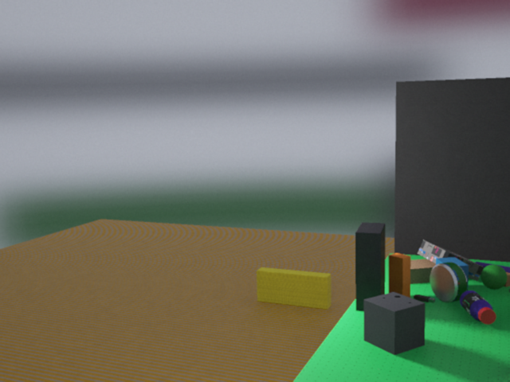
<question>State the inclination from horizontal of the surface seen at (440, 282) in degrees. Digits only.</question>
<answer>90</answer>
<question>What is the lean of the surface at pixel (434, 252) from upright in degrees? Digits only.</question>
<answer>25</answer>
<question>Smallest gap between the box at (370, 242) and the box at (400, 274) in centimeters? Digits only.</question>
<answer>0.8</answer>
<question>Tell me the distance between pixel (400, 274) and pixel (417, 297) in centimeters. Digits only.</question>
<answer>6.5</answer>
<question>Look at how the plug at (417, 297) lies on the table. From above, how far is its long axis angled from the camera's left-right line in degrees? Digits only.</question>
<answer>45</answer>
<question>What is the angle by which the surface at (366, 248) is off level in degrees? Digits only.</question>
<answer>90</answer>
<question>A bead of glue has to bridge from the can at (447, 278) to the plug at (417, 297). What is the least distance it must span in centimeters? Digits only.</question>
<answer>1.4</answer>
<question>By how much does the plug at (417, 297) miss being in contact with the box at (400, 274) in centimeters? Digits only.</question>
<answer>0.7</answer>
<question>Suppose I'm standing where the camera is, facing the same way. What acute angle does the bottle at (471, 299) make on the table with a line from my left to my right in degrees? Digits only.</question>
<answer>90</answer>
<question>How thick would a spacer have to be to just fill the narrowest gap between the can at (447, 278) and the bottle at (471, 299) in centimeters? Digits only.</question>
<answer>1.4</answer>
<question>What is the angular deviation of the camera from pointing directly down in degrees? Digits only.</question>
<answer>82</answer>
